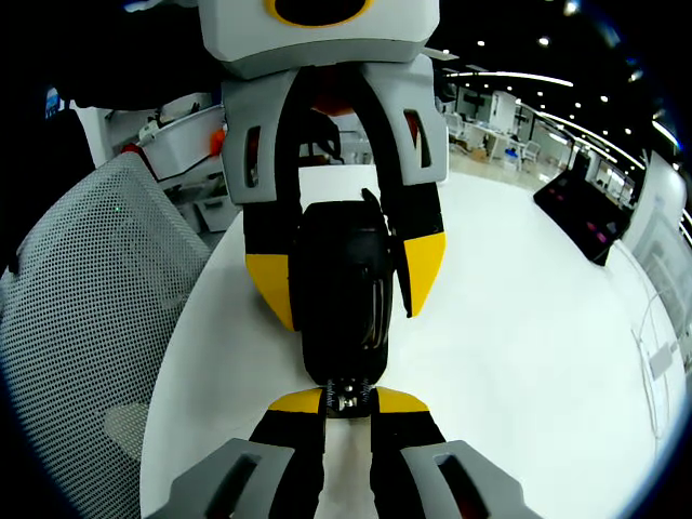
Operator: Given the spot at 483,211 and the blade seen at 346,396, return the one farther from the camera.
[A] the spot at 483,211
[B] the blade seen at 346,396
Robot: [A]
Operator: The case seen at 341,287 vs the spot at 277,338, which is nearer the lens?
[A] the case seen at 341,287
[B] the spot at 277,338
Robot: [A]
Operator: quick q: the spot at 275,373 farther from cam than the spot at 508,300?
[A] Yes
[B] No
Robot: [B]
